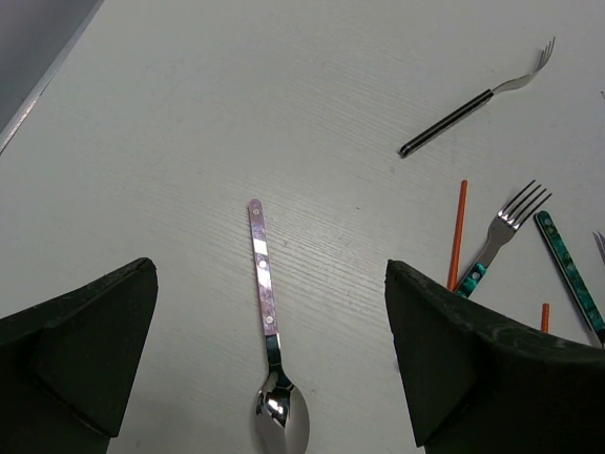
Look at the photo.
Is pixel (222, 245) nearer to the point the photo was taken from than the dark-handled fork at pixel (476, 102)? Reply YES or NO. YES
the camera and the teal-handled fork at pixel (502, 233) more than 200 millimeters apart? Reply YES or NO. YES
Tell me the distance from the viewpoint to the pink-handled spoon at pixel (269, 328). 33.9 centimeters
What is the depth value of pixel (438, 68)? 42.3 centimeters
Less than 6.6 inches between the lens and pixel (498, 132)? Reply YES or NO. NO
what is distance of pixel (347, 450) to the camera 33.1 centimeters
